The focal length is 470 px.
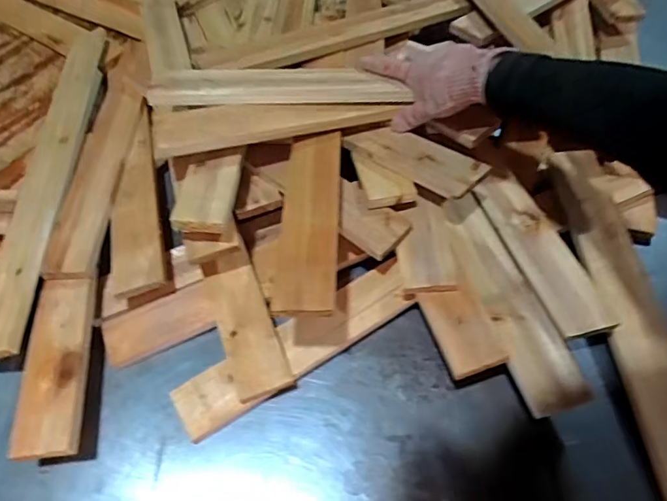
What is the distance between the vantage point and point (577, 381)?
466mm

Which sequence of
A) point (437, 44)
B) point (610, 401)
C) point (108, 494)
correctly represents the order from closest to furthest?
point (108, 494) < point (610, 401) < point (437, 44)

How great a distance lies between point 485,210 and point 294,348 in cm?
28.3

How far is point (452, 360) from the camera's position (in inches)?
18.71

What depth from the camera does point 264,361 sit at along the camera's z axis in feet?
1.624

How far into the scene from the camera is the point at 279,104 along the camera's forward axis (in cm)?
54.9

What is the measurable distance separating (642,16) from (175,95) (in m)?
0.766

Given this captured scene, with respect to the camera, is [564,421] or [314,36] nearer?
[564,421]

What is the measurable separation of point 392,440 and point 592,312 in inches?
9.63

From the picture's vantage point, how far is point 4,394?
50.3cm

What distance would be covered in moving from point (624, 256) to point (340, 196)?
0.332 meters

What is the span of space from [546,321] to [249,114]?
0.399 m

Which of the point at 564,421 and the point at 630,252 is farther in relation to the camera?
the point at 630,252

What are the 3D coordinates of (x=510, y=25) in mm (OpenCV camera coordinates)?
(260, -331, 705)

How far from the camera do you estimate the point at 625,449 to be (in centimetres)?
47.4

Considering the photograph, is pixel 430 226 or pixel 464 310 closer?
pixel 464 310

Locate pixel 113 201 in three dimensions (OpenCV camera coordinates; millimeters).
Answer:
(-287, -63, 599)

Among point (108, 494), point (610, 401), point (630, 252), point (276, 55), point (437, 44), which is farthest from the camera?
point (437, 44)

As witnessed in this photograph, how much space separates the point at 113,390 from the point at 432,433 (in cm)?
34.7

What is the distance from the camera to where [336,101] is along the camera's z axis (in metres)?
0.552

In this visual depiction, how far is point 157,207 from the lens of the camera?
0.584 metres

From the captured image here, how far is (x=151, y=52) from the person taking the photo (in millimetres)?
675

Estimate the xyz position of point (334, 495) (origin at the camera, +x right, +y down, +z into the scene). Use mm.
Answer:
(0, 238, 458)
